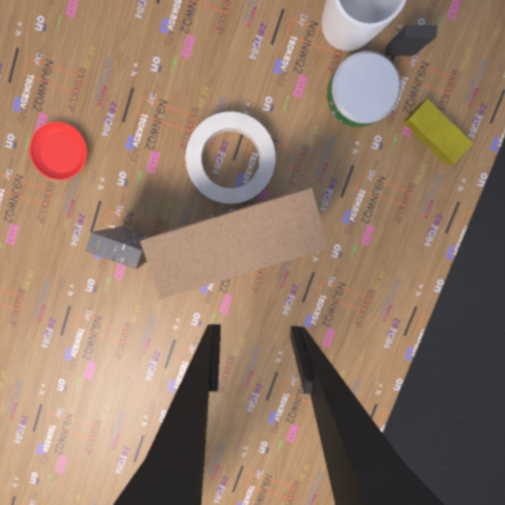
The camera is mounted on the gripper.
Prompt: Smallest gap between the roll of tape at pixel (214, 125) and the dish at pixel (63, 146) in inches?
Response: Approximately 5.1in.

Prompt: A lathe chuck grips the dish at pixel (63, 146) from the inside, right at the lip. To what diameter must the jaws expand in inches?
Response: Approximately 2.8in.

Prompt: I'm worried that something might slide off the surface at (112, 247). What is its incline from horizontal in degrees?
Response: Approximately 0 deg.

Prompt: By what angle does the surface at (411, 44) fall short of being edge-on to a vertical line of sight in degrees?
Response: Approximately 0 deg.

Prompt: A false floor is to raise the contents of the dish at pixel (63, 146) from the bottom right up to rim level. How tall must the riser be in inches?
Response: Approximately 0.3in.

